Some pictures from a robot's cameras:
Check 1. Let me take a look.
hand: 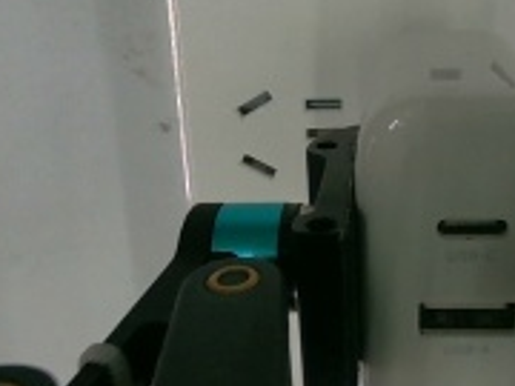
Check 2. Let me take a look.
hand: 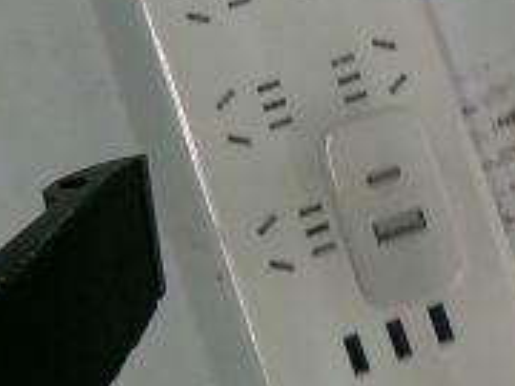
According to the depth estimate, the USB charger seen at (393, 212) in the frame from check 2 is 19.3 cm from the camera.
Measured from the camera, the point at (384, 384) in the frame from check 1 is 9.2 cm away.
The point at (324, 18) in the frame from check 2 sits 19.6 cm from the camera.
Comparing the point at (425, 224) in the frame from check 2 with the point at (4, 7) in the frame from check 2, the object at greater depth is the point at (4, 7) in the frame from check 2.
